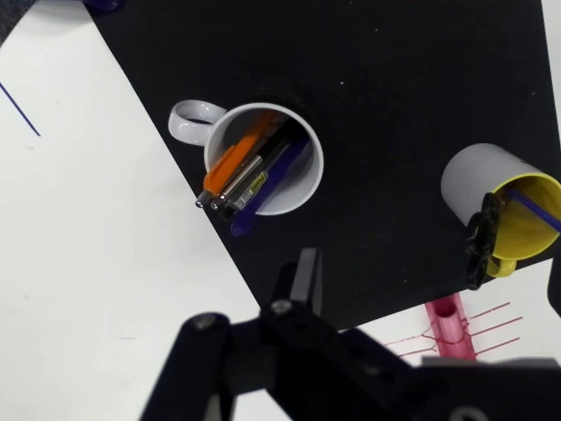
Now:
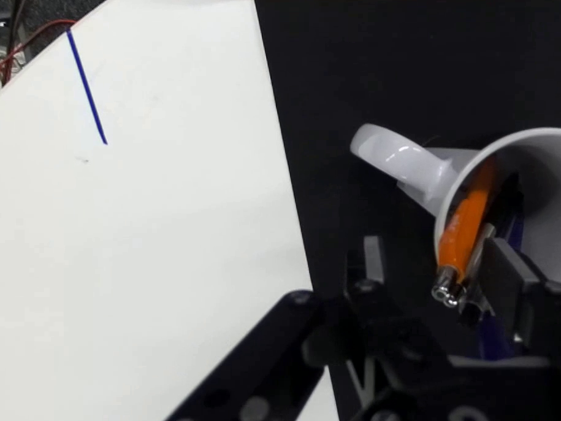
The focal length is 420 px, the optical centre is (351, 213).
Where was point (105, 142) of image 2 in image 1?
[39, 135]
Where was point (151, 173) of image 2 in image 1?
[74, 149]
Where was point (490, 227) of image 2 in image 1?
[258, 158]
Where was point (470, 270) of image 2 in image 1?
[232, 188]
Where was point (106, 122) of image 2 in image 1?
[35, 122]
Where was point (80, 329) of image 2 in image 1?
[67, 248]
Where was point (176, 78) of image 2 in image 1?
[66, 86]
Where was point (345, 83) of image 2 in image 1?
[175, 68]
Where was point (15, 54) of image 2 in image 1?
out of view
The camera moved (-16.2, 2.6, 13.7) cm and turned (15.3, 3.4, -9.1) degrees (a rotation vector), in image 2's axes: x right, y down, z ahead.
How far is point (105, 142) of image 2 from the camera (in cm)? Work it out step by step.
Match in image 1: (39, 135)
Lens distortion: small
With the camera's turn undone = (39, 135) rotated by (-15.3, -3.4, 9.1) degrees = (17, 196)
Disparity in x = 17 - 105 = -88 px
Pixels from centre = 17 - 351 = -334 px
Depth = (focal length * move right - pixels from centre * move ahead) / disparity = (420 * (-16.2) - (-334) * 13.7) / (-88) = (-6804 - (-4575.8)) / (-88) = -2228.2 / (-88) = 25.3 cm
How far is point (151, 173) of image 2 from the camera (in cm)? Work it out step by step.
Match in image 1: (74, 149)
Lens distortion: small
With the camera's turn undone = (74, 149) rotated by (-15.3, -3.4, 9.1) degrees = (48, 215)
Disparity in x = 48 - 151 = -103 px
Pixels from centre = 48 - 351 = -303 px
Depth = (focal length * move right - pixels from centre * move ahead) / disparity = (420 * (-16.2) - (-303) * 13.7) / (-103) = (-6804 - (-4151.1)) / (-103) = -2652.9 / (-103) = 25.8 cm
